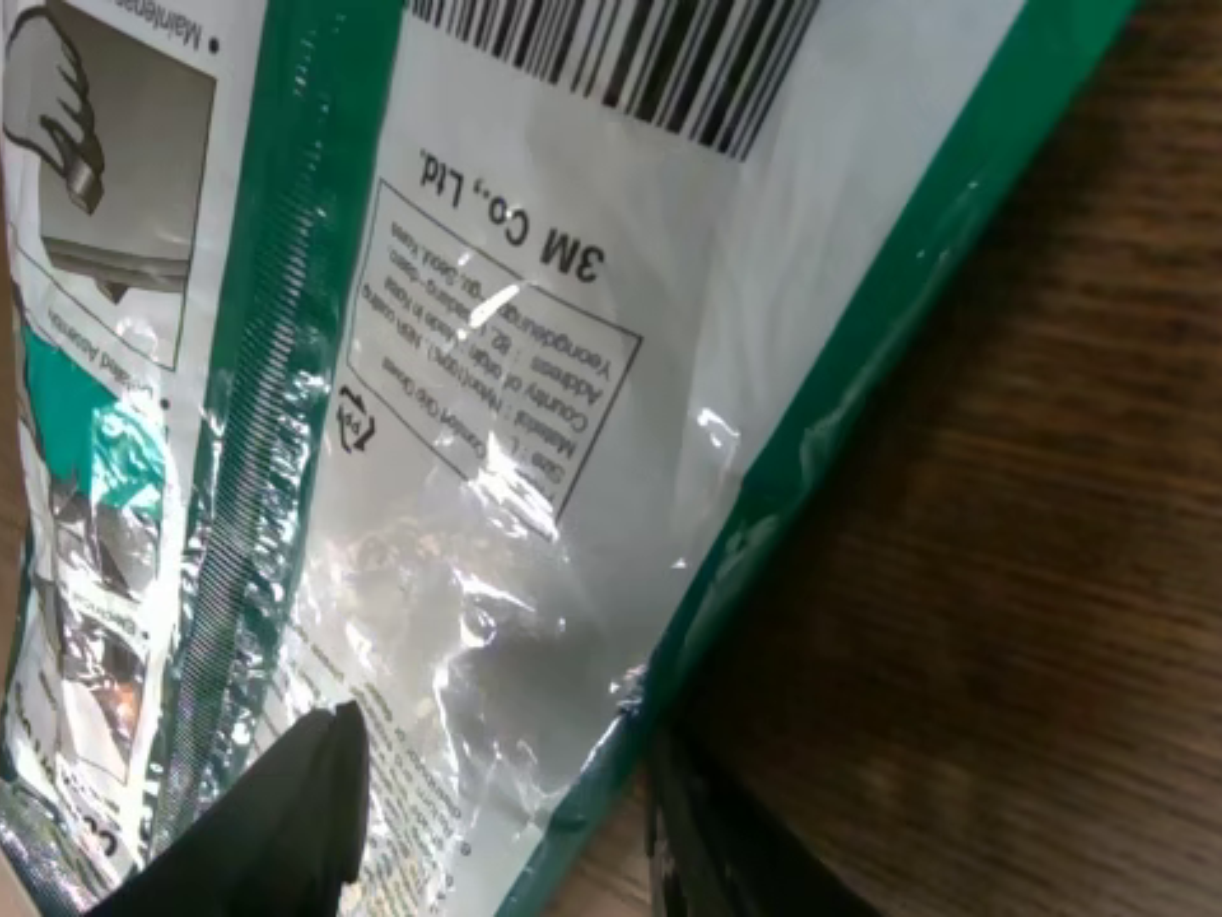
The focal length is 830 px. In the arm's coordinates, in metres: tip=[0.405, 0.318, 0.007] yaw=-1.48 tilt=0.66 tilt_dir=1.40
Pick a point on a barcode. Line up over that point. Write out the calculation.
Barcode: at (683, 62)
Going straight down, the gripper lands at: (508, 744)
Gap right in the image: about 0.019 m
Gap up in the image: about 0.072 m
Image right, in the arm's axes = (cos(yaw), sin(yaw)) = (cos(-1.48), sin(-1.48)) = (0.091, -0.996)
Image up, in the arm's axes = (-sin(yaw), cos(yaw)) = (0.996, 0.091)
Move = gap right * image right + gap up * image up = 0.019 * (0.091, -0.996) + 0.072 * (0.996, 0.091) = (0.073, -0.012) m
Goal = tip + move = (0.405, 0.318) + (0.073, -0.012) = (0.478, 0.306) m
Distance to move = sqrt(0.073^2 + (-0.012)^2) = 0.074 m
Lined up before the move (within 0.02 m)? 0.074 >= 0.02, so no
